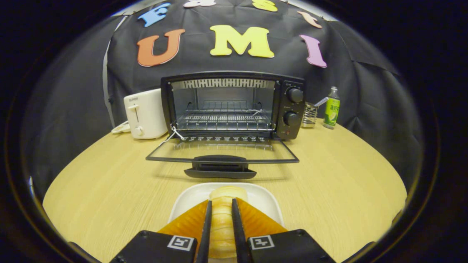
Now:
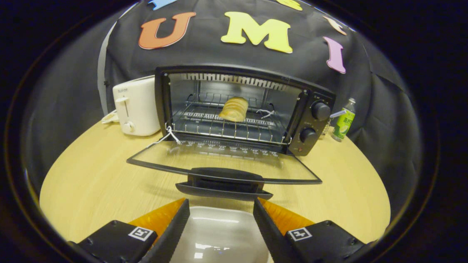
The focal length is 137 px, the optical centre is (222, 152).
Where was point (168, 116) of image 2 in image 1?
[173, 119]
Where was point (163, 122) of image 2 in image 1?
[169, 124]
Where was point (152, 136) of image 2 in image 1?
[159, 138]
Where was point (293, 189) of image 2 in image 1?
[287, 164]
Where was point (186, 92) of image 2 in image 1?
[185, 100]
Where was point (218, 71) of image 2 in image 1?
[209, 76]
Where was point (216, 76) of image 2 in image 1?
[208, 82]
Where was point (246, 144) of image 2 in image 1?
[238, 133]
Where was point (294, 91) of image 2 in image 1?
[271, 84]
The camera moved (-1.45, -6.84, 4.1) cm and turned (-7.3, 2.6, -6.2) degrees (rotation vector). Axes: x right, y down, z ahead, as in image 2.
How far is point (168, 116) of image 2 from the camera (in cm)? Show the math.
In image 1: (173, 119)
Lens distortion: too large to triangulate
Depth ≈ 24.1 cm
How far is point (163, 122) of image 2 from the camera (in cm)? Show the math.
In image 1: (169, 124)
Lens distortion: too large to triangulate
Depth ≈ 24.4 cm
